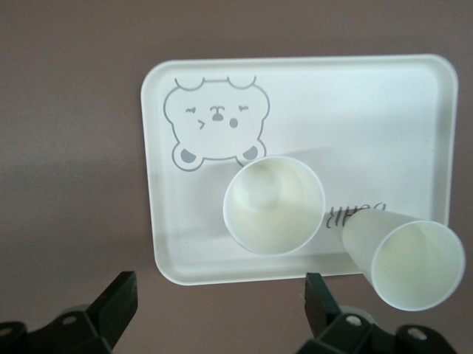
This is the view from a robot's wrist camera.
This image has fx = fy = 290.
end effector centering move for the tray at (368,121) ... Right 14.2 centimetres / up 11.1 centimetres.
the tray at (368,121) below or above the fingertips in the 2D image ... Above.
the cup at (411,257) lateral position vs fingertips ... Right 17.1 centimetres.
